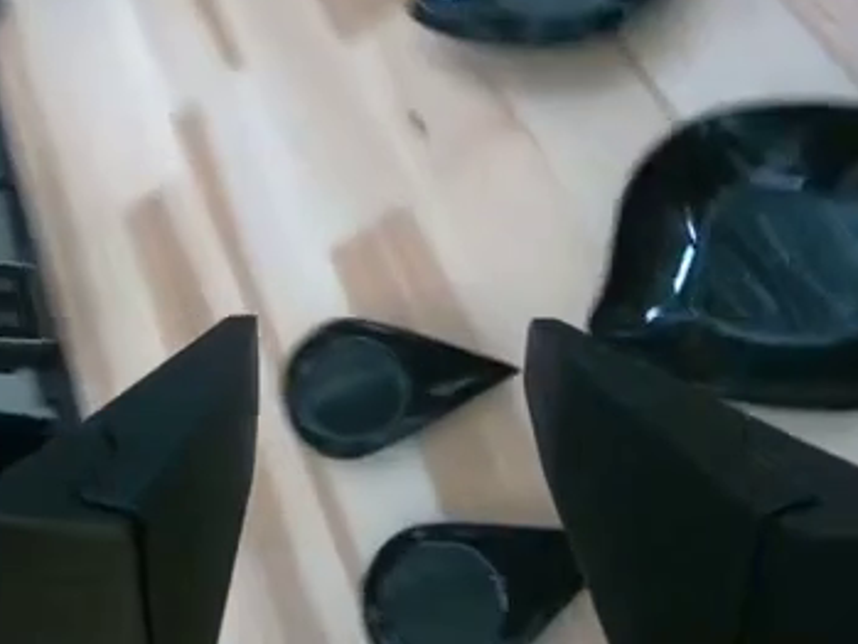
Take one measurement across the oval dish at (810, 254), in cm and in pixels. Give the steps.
Real size ≈ 8.6 cm
Opposite edges: (766, 403), (844, 103)
Apparent size = √((844 - 766)² + (403 - 103)²) = 310 px
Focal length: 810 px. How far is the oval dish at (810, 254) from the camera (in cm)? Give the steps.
Distance = focal length × real size / apparent size = 810 × 8.6 / 310 = 22.5 cm
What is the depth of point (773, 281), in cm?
21.8
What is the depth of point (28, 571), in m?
0.04
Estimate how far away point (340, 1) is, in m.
0.35
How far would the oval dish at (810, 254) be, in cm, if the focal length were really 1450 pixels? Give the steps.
Distance = focal length × real size / apparent size = 1450 × 8.6 / 310 = 40.2 cm
